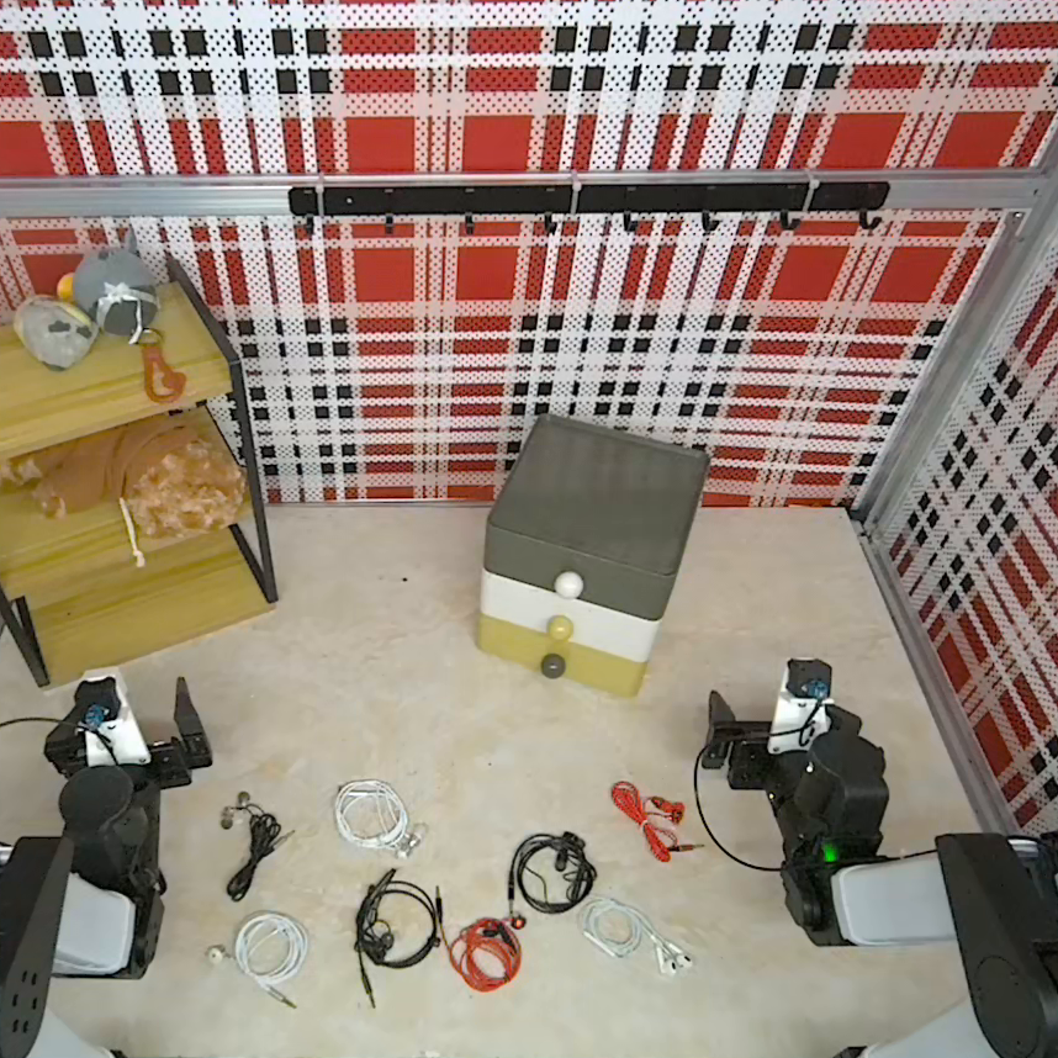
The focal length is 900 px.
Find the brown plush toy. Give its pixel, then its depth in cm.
(168, 480), 89.8 cm
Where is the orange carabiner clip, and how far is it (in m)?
(163, 387), 0.868 m
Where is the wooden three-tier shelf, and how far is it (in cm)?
(120, 514), 95.5 cm
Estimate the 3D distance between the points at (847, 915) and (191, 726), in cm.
56.4
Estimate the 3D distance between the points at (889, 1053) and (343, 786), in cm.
53.8
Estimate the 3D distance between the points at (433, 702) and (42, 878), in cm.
60.5
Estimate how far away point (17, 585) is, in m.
0.939
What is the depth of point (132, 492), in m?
0.920
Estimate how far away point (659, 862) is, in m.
0.917
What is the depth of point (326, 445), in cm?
122.4
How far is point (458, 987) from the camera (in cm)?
84.4
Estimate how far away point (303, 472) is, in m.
1.263
